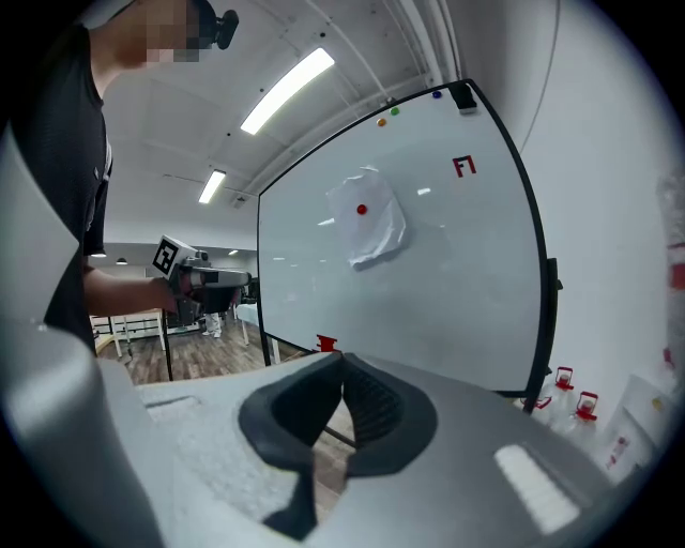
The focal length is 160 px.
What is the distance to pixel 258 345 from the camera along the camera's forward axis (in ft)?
9.185

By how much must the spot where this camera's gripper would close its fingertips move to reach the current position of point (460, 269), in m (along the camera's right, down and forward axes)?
(0.283, -0.059, 0.225)

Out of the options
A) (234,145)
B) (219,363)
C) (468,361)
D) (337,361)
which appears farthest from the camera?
(234,145)

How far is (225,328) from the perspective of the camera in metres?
3.851

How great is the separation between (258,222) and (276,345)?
1.789 m

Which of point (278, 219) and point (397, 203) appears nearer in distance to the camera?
point (397, 203)

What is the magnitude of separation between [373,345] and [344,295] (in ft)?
0.608

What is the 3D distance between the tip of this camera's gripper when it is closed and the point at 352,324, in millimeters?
435

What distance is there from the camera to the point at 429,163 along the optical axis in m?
0.361

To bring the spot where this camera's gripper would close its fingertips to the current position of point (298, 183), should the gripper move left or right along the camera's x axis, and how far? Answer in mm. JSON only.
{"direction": "left", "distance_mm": 212}

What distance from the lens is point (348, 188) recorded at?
523 mm

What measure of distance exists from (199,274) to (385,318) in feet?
1.485

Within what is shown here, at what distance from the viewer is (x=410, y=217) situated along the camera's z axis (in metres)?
0.404

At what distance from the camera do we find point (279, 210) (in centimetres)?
80.5

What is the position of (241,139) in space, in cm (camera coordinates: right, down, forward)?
(-189.9, -246.1, 220.1)

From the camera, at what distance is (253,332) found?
3.553 metres

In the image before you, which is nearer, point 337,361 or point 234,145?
point 337,361

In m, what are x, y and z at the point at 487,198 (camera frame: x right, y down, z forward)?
(0.338, -0.172, 0.284)

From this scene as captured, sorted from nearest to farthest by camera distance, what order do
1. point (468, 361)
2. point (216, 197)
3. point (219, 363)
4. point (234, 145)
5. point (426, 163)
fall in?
1. point (468, 361)
2. point (426, 163)
3. point (219, 363)
4. point (234, 145)
5. point (216, 197)

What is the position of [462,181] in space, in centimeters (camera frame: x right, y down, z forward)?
(29.7, -22.4, 31.6)

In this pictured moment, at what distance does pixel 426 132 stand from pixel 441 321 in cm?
53.4

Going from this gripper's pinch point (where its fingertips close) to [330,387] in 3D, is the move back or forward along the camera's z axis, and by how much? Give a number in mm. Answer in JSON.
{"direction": "back", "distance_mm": 19}

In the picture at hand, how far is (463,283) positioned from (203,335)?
16.108ft

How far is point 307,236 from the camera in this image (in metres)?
0.658

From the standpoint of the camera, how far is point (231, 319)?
4.746 metres

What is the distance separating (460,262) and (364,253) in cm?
26.3

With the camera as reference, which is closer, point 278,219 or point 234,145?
point 278,219
